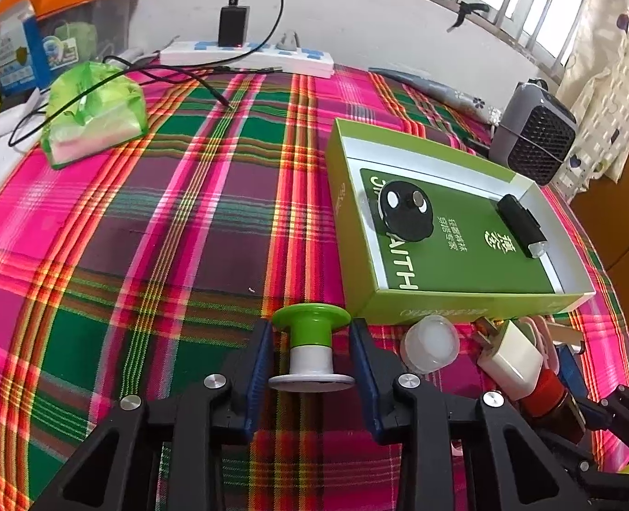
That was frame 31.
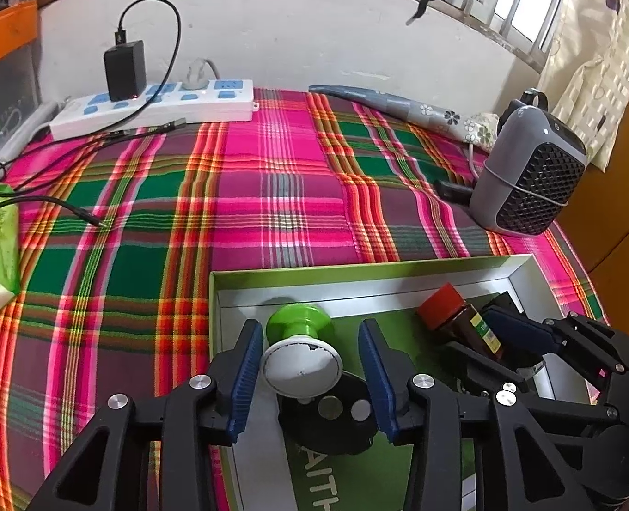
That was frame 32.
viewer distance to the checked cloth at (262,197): 20.5 centimetres.
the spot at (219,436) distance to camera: 6.4 centimetres.
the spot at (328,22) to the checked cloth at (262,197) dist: 39.0 centimetres.
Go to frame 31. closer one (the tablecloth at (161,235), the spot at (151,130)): The tablecloth at (161,235).
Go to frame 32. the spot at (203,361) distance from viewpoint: 13.0 centimetres.
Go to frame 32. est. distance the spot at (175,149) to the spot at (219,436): 24.2 centimetres.
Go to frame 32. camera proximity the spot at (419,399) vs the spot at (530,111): The spot at (419,399).
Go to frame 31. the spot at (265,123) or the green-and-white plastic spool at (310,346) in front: The green-and-white plastic spool at (310,346).
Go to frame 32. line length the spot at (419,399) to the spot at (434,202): 20.8 centimetres.
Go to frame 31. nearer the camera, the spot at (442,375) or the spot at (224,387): The spot at (224,387).
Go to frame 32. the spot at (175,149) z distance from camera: 22.6 centimetres.
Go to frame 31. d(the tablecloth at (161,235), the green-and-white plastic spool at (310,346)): 10.5 centimetres.
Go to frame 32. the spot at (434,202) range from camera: 24.1 centimetres.
